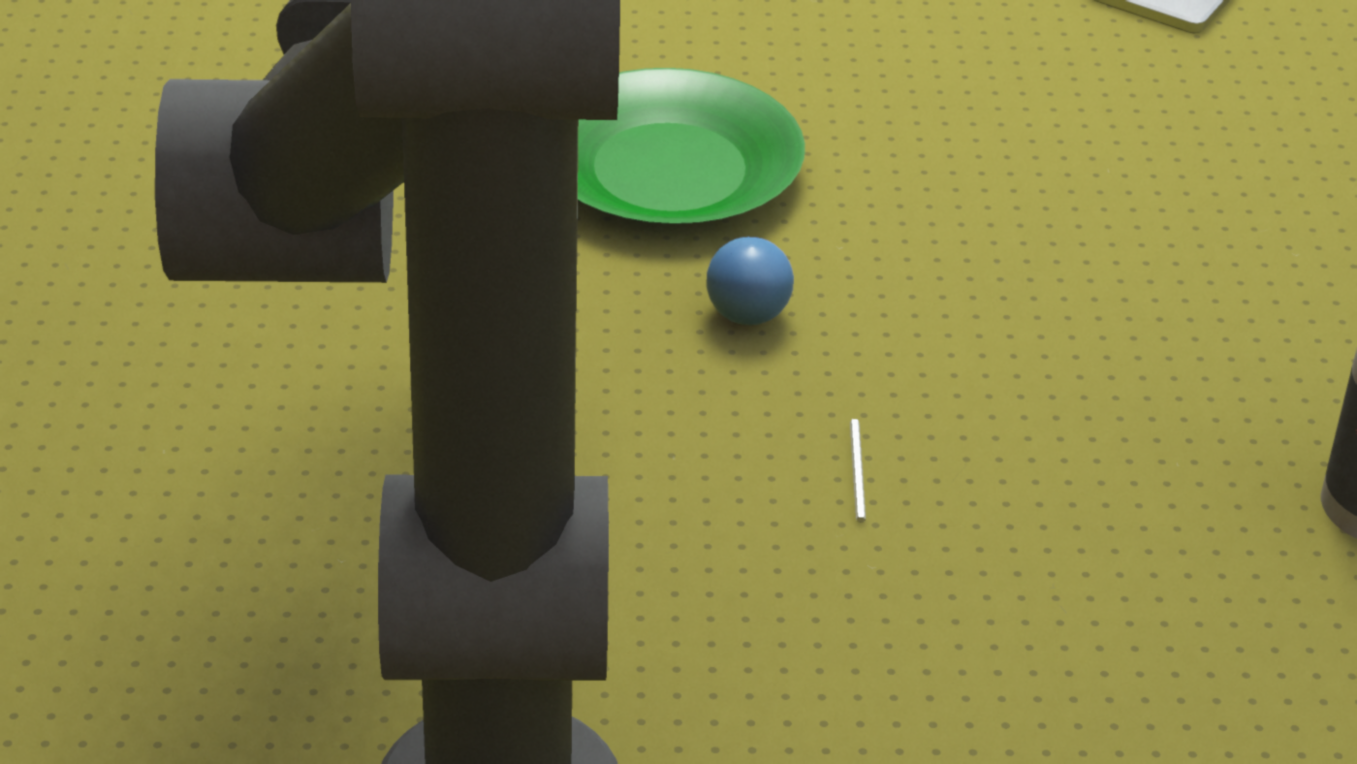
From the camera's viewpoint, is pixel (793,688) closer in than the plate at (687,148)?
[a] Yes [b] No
a

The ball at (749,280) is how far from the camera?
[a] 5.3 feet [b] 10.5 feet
a

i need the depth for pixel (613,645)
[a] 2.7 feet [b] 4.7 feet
b

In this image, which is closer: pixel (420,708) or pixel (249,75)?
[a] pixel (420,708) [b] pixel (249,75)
a

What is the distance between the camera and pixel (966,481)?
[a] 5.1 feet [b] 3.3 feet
a

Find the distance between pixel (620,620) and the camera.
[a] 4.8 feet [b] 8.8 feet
a

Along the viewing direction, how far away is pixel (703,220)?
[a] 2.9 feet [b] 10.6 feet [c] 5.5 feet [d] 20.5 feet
c

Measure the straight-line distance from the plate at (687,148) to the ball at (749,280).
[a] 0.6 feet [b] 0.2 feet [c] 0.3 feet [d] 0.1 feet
a

